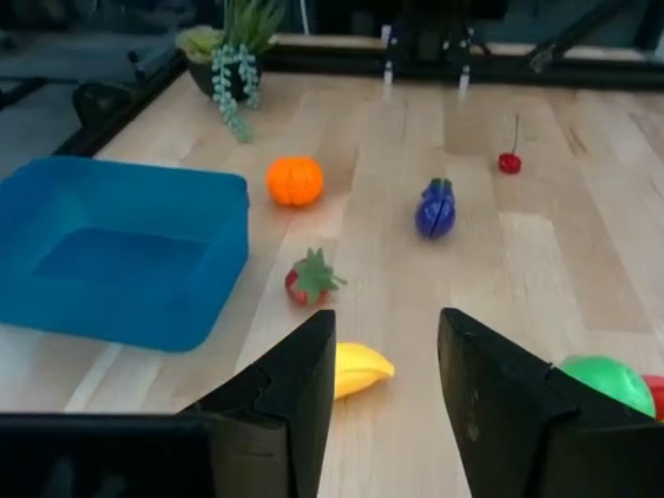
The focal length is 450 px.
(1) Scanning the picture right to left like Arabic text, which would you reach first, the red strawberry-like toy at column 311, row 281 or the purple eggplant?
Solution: the purple eggplant
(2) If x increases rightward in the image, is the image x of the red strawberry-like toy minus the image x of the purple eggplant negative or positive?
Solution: negative
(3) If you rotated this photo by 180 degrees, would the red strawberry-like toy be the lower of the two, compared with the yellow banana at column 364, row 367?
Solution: yes
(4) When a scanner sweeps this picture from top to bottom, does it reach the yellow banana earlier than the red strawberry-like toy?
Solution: no
